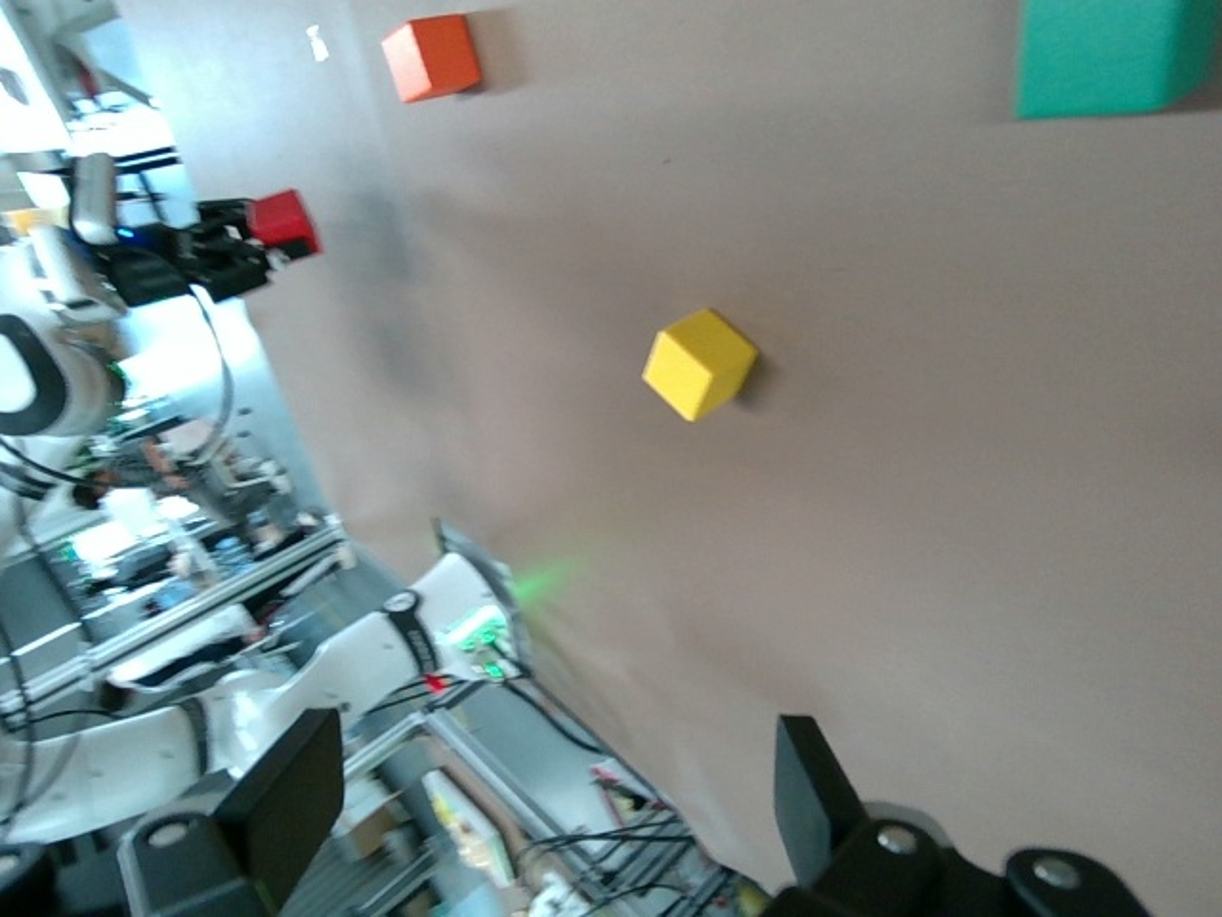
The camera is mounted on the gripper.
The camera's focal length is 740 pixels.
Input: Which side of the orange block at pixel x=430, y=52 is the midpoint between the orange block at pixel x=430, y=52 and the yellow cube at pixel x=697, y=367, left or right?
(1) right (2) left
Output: 1
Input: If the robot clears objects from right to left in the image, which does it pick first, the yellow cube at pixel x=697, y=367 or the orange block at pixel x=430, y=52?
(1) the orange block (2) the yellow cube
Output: 2
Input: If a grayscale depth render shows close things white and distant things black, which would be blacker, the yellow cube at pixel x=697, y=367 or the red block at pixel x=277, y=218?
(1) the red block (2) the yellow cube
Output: 1
